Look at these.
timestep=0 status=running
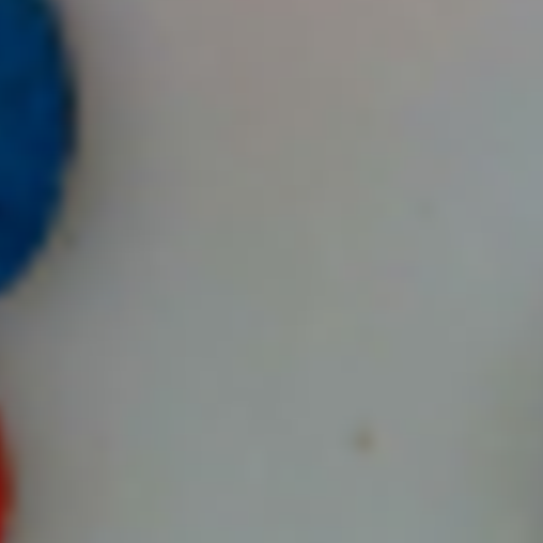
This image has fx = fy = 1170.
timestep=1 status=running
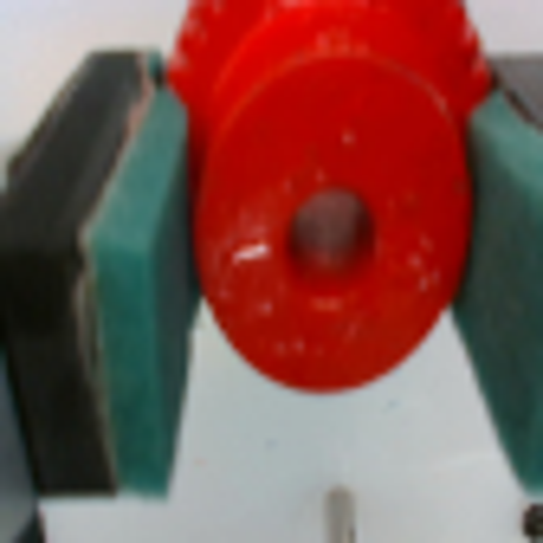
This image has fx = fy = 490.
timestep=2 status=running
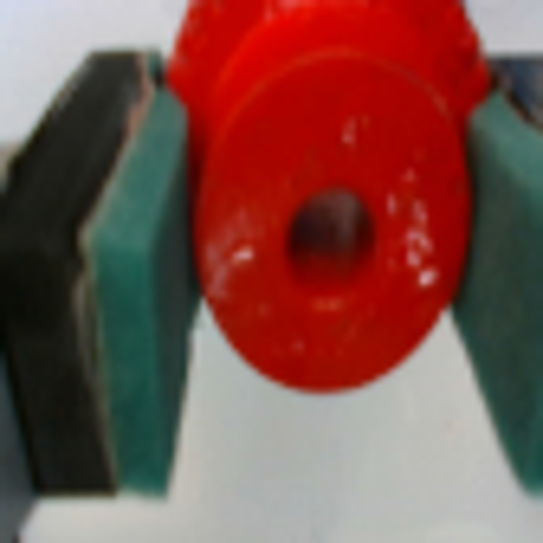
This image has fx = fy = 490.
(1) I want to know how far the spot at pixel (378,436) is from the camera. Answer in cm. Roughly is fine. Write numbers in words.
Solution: thirty-three centimetres
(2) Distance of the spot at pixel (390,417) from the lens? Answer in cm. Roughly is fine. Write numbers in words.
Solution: thirty-three centimetres
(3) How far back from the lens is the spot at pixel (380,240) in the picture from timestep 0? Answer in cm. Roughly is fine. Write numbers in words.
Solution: twenty-nine centimetres
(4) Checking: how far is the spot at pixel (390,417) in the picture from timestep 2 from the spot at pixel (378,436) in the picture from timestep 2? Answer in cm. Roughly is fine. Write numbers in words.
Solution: two centimetres
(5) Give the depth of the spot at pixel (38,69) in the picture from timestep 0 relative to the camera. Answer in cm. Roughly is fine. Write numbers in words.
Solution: twenty-nine centimetres
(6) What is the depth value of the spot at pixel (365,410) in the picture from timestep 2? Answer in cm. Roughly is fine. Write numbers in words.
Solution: thirty-three centimetres
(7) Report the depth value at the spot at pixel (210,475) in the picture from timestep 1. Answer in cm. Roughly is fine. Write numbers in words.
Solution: thirty-one centimetres
